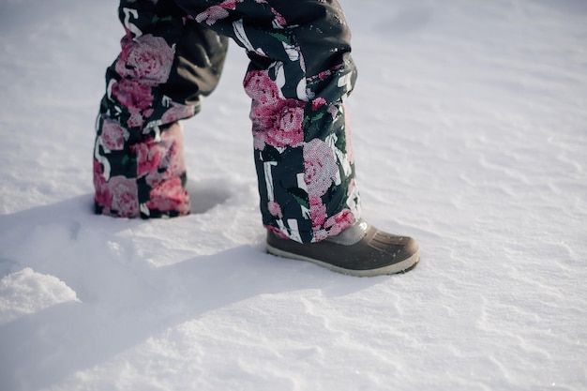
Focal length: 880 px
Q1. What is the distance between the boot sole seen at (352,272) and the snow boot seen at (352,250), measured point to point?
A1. The direct distance between the boot sole seen at (352,272) and the snow boot seen at (352,250) works out to 0.04 meters.

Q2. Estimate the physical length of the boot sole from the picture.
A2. At its longest, the boot sole measures roughly 0.26 meters.

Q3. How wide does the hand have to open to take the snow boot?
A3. To grasp the snow boot, the gripper must open about 0.09 meters.

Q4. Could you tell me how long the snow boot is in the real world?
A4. The true length of the snow boot, not its pixel size, is 0.27 meters.

